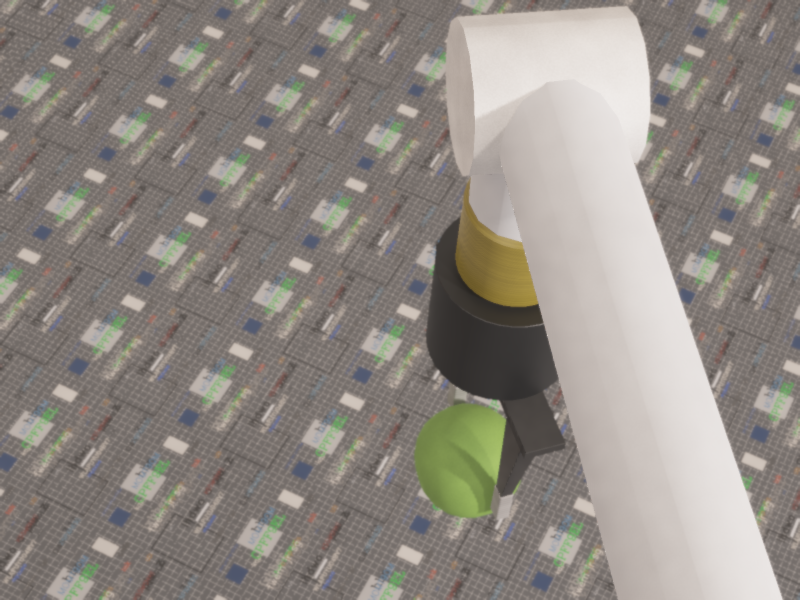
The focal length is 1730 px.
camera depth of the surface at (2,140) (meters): 2.30
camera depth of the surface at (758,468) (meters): 2.05
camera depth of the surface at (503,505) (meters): 0.93
